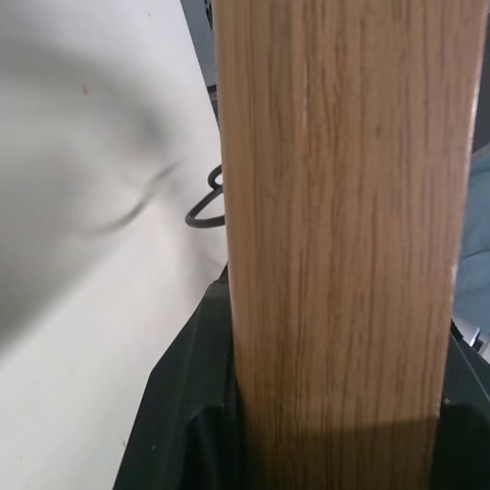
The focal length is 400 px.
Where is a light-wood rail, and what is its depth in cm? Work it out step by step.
Pixel: (352, 204)
Opposite edges: (228, 245), (458, 245)
Apparent size = 458 − 228 = 230 px
Real size ≈ 3.4 cm
Distance = focal length × real size ÷ apparent size = 400 × 3.4 ÷ 230 = 5.9 cm
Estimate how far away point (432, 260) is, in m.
0.057
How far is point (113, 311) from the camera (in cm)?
23.9
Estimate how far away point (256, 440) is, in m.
0.063
